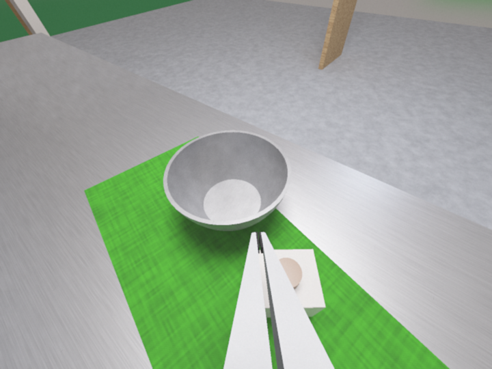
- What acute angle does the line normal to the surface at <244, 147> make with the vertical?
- about 69°
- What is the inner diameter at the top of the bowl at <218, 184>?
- about 16.5 cm
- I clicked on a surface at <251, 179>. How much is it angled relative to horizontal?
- about 58°
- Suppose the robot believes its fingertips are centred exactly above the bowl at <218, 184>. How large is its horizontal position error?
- about 12.9 cm
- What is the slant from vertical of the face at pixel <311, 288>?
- about 90°
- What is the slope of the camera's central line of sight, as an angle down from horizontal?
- about 51°
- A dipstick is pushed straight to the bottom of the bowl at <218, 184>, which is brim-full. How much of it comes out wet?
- about 7.8 cm
